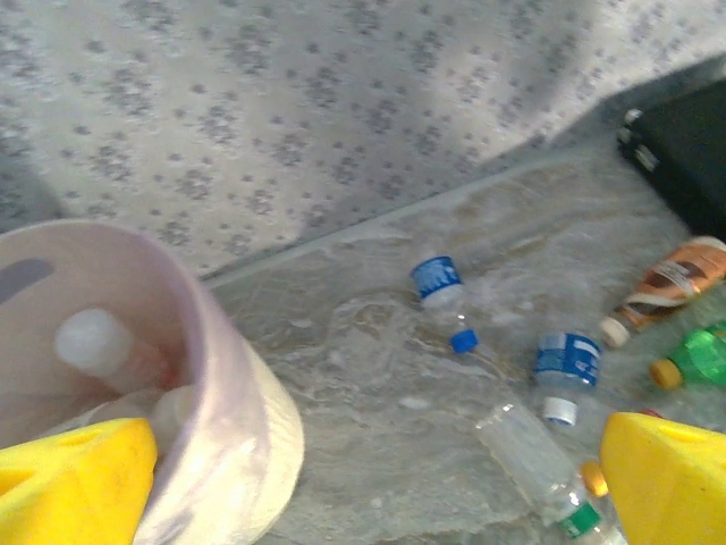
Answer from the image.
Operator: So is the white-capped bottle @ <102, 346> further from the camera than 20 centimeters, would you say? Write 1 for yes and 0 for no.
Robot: 1
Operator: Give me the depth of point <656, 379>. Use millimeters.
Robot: ~473 millimeters.
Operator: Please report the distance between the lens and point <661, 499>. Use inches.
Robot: ~2.9 inches.
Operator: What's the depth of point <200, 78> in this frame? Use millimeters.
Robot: ~413 millimeters.
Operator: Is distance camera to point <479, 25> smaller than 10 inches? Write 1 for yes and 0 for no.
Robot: 0
